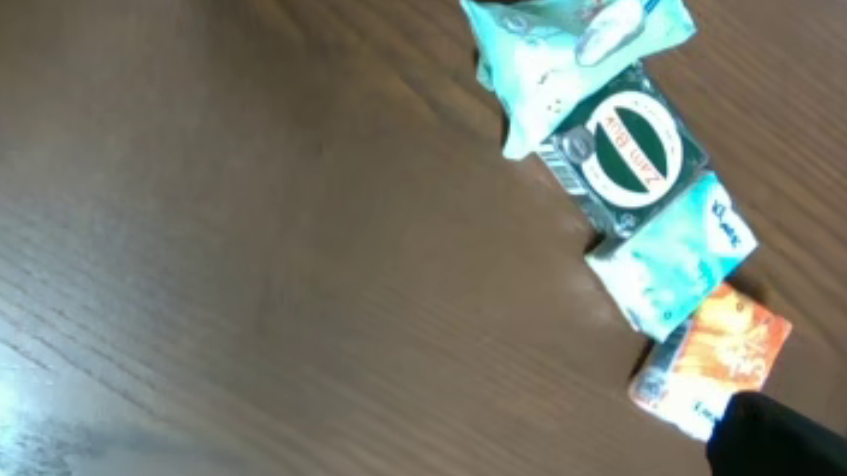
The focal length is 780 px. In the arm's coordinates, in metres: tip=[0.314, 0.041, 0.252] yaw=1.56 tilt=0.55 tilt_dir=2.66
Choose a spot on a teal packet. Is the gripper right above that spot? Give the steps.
Teal packet: at (559, 42)
Spot straight below the gripper: (169, 255)
Gap right in the picture ≈ 0.170 m
Gap up in the picture ≈ 0.098 m
Picture right, in the arm's axes = (cos(yaw), sin(yaw)) = (cos(1.56), sin(1.56)) = (0.011, 1.000)
Picture up, in the arm's axes = (-sin(yaw), cos(yaw)) = (-1.000, 0.011)
Move = gap right × picture right + gap up × picture up = 0.170 × (0.011, 1.000) + 0.098 × (-1.000, 0.011) = (-0.096, 0.171) m
New position = tip + move = (0.314, 0.041) + (-0.096, 0.171) = (0.218, 0.212) m
Length of the move = √((-0.096)² + 0.171²) = 0.196 m
Lined up (within 0.02 m)? 0.196 ≥ 0.02, so no
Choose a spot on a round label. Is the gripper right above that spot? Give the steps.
Round label: at (641, 150)
Spot straight below the gripper: (169, 255)
Gap right in the picture ≈ 0.220 m
Gap up in the picture ≈ 0.049 m
Picture right, in the arm's axes = (cos(yaw), sin(yaw)) = (cos(1.56), sin(1.56)) = (0.011, 1.000)
Picture up, in the arm's axes = (-sin(yaw), cos(yaw)) = (-1.000, 0.011)
Move = gap right × picture right + gap up × picture up = 0.220 × (0.011, 1.000) + 0.049 × (-1.000, 0.011) = (-0.047, 0.221) m
New position = tip + move = (0.314, 0.041) + (-0.047, 0.221) = (0.267, 0.262) m
Length of the move = √((-0.047)² + 0.221²) = 0.226 m
Lined up (within 0.02 m)? 0.226 ≥ 0.02, so no
